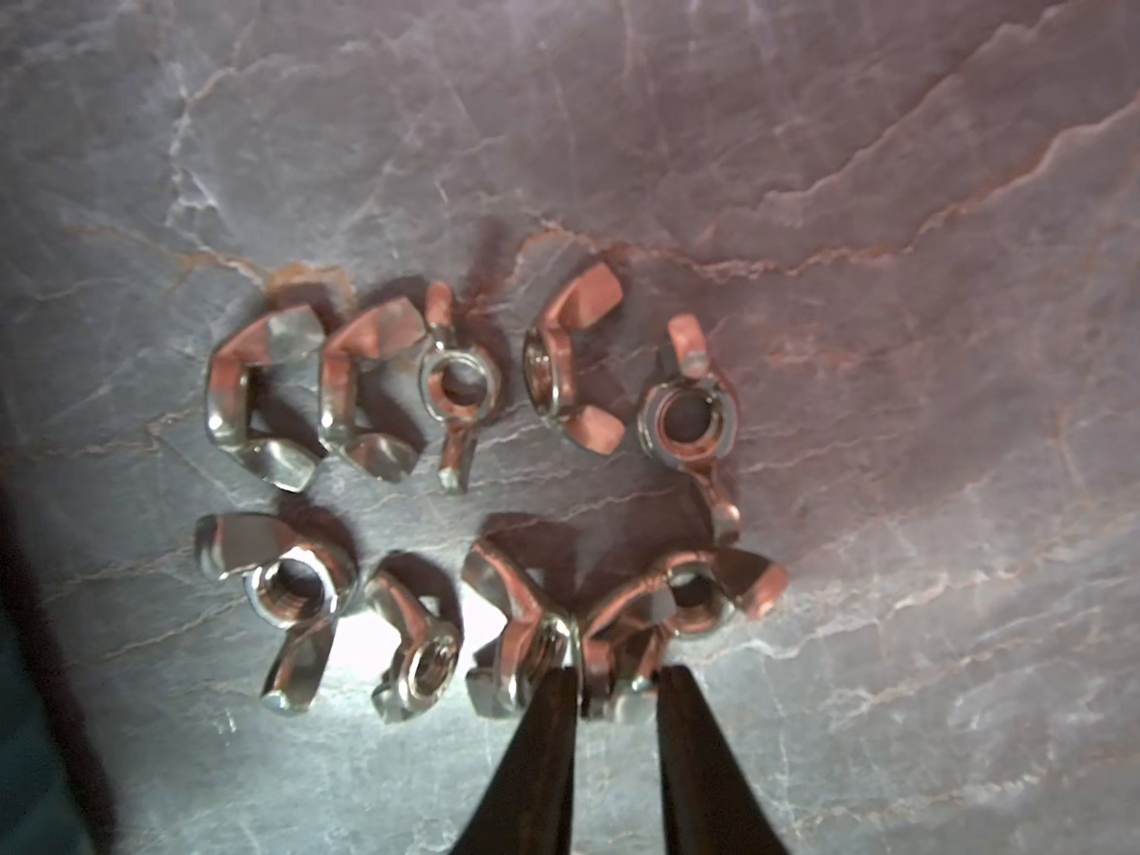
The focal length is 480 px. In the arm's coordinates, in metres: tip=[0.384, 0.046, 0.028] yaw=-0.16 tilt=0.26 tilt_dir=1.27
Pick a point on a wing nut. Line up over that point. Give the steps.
Wing nut: at (675, 596)
Where the gripper would land: (612, 665)
Offset right in the image ≈ 0.014 m
Offset up in the image ≈ 0.012 m
Image right, in the arm's axes = (cos(yaw), sin(yaw)) = (cos(-0.16), sin(-0.16)) = (0.987, -0.159)
Image up, in the arm's axes = (-sin(yaw), cos(yaw)) = (0.159, 0.987)
Move = offset right × image right + offset up × image up = 0.014 × (0.987, -0.159) + 0.012 × (0.159, 0.987) = (0.016, 0.010) m
Goal = tip + move = (0.384, 0.046) + (0.016, 0.010) = (0.400, 0.056) m
Distance to move = √(0.016² + 0.010²) = 0.019 m
Already lined up (within 0.02 m)? 0.019 < 0.02, so yes
